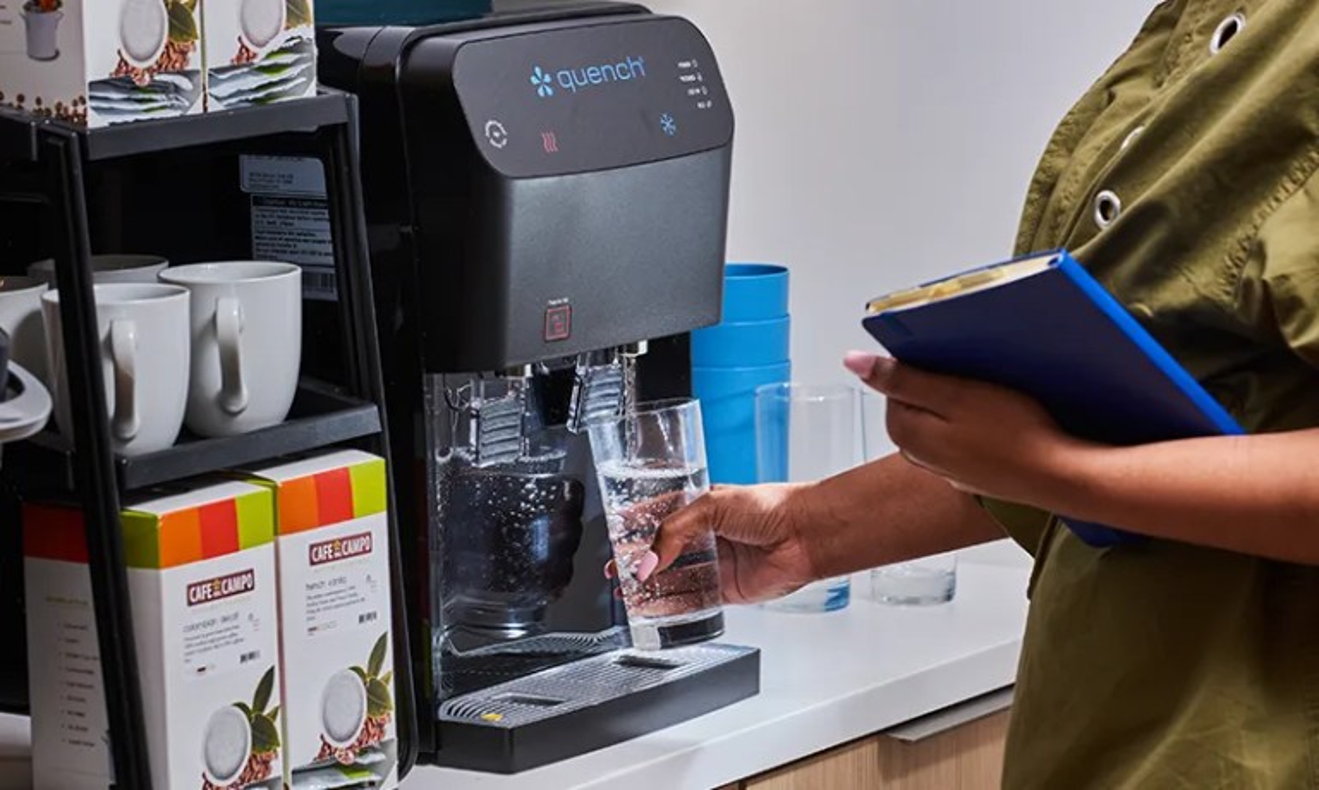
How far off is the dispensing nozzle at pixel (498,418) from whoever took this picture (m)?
Maybe 2.135 m.
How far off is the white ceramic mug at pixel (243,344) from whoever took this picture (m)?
Maybe 1.838 m.
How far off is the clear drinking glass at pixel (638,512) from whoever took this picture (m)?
Maybe 2.069 m.
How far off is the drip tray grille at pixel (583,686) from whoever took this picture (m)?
Maybe 2.101 m.
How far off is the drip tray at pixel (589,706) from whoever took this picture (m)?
Maybe 2.053 m.
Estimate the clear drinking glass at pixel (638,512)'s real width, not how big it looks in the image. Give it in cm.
Best guess: 6.6 cm.
